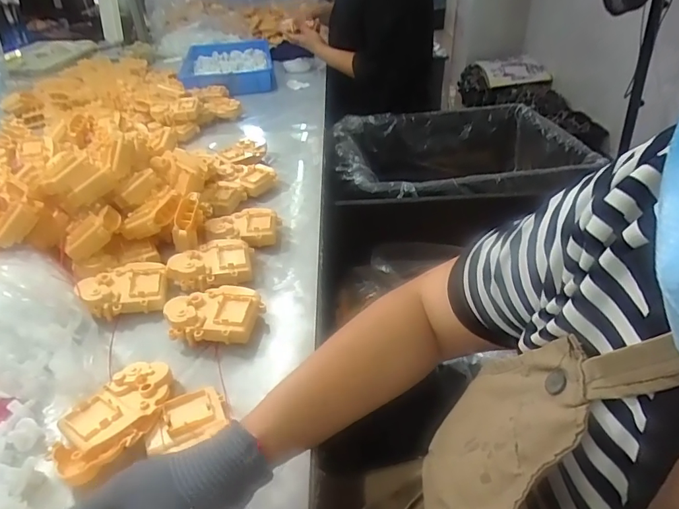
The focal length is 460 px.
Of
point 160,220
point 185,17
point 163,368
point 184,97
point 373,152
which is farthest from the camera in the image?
point 185,17

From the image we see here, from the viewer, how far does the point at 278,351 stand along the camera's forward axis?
49.2 centimetres

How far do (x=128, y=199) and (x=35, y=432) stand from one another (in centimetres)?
31.9

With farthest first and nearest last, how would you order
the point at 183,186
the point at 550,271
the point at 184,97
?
the point at 184,97 > the point at 183,186 > the point at 550,271

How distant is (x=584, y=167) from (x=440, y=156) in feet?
1.416

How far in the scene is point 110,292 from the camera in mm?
523

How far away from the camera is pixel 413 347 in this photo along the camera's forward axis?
371 millimetres

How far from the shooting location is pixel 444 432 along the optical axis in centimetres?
32.2

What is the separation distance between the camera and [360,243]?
926mm

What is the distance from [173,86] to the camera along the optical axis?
1059 millimetres

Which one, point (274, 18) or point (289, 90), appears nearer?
point (289, 90)

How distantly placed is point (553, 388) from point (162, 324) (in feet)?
1.403

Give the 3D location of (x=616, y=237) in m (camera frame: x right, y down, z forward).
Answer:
(0.140, -0.009, 0.231)

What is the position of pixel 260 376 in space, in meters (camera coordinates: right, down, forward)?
(-0.082, 0.126, 0.470)

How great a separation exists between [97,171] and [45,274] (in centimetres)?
15.7

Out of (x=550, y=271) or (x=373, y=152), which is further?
(x=373, y=152)

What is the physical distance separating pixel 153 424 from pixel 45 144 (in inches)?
25.85

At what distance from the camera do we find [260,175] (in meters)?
0.777

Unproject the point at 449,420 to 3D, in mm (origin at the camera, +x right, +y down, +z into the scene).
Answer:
(78, 119, 325)

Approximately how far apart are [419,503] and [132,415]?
0.262 m

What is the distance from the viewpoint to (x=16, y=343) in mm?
462

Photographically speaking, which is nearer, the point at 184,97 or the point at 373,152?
the point at 184,97

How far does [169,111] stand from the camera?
102.4 cm
